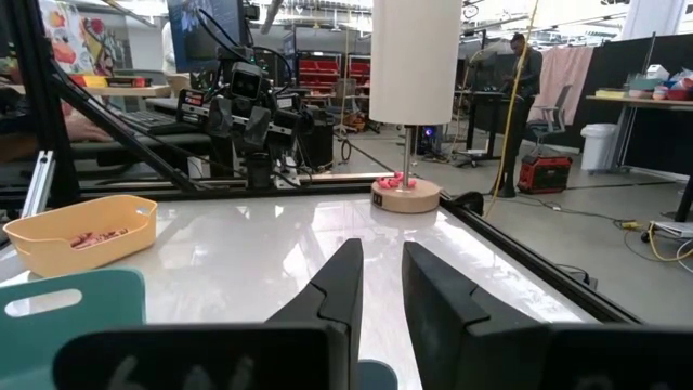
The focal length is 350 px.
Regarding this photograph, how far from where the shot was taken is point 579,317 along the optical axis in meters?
0.40

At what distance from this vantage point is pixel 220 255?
514mm

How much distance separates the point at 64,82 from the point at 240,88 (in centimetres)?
34.2

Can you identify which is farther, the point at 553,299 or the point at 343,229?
the point at 343,229

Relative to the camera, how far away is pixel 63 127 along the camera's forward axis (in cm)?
62.3

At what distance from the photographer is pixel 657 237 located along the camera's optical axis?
2.54 metres

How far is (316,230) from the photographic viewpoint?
0.61 m

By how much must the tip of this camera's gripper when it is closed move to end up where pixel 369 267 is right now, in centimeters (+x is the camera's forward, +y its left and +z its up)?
(39.1, -2.1, -8.2)

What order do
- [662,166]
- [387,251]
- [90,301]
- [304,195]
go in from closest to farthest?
[90,301] → [387,251] → [304,195] → [662,166]

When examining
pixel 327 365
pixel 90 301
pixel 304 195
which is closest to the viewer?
pixel 327 365

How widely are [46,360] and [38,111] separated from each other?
492mm

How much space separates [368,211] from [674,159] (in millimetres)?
4668

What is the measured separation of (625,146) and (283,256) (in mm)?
5006

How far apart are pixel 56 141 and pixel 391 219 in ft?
2.04

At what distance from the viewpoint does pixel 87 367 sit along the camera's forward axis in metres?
0.04

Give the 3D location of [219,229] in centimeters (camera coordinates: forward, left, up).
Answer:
(60.3, 22.2, -5.6)

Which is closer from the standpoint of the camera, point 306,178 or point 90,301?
point 90,301

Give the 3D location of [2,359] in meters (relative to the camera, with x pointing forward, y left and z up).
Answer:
(0.281, 0.279, -0.131)

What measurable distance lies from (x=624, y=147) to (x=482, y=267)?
15.826 ft

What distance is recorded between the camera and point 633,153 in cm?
406.8

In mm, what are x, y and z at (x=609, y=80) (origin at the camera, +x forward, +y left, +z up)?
(4094, -3094, 1374)

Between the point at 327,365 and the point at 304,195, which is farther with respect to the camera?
the point at 304,195

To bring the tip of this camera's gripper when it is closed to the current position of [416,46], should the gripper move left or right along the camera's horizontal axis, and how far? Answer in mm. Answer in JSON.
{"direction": "right", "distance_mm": 102}

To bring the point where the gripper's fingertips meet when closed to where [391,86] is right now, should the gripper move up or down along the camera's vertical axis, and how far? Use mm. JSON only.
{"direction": "up", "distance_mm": 213}

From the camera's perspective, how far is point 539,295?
1.455ft

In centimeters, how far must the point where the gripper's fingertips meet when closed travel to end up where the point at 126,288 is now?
28.4

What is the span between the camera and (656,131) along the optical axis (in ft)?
12.63
